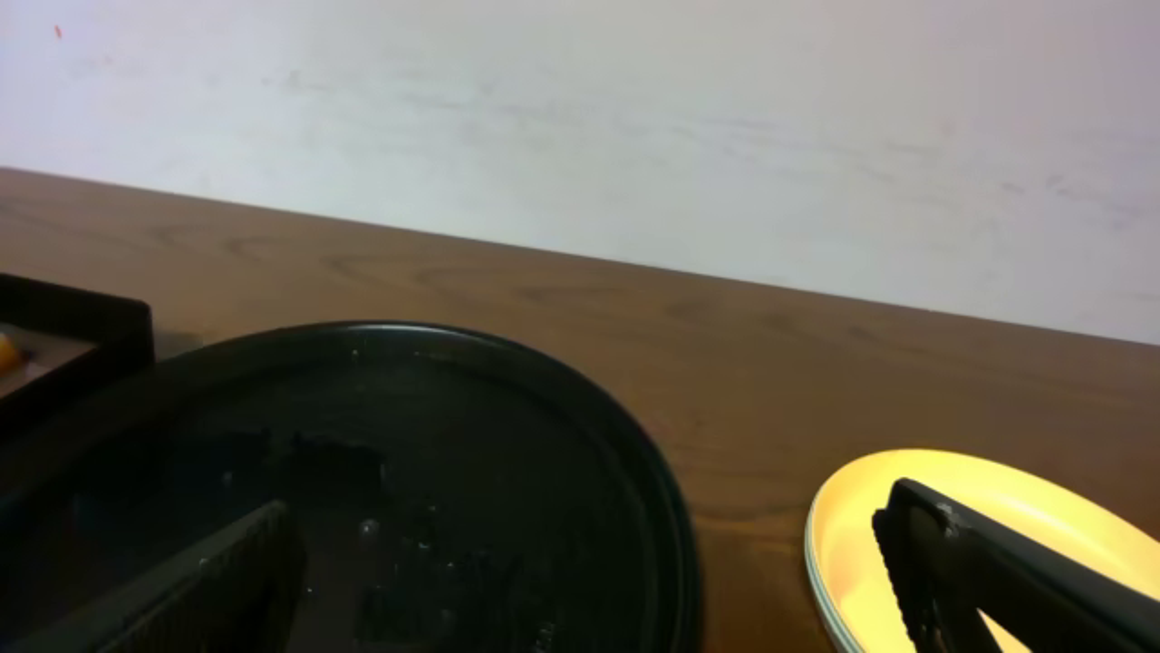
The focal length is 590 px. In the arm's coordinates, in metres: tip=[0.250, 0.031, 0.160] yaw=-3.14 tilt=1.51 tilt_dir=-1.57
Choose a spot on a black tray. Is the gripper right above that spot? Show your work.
Black tray: at (454, 454)
Spot straight below the gripper: below the picture
Offset right in the picture ≈ -0.062 m
Offset up in the picture ≈ 0.209 m
Picture right, in the arm's axes = (cos(yaw), sin(yaw)) = (cos(-3.14), sin(-3.14)) = (-1.000, -0.002)
Picture up, in the arm's axes = (-sin(yaw), cos(yaw)) = (0.002, -1.000)
Move = offset right × picture right + offset up × picture up = -0.062 × (-1.000, -0.002) + 0.209 × (0.002, -1.000) = (0.062, -0.209) m
New position = tip + move = (0.250, 0.031) + (0.062, -0.209) = (0.312, -0.178) m
Distance to move = √(0.062² + (-0.209)²) = 0.218 m
Lined up (within 0.02 m)? 0.218 ≥ 0.02, so no
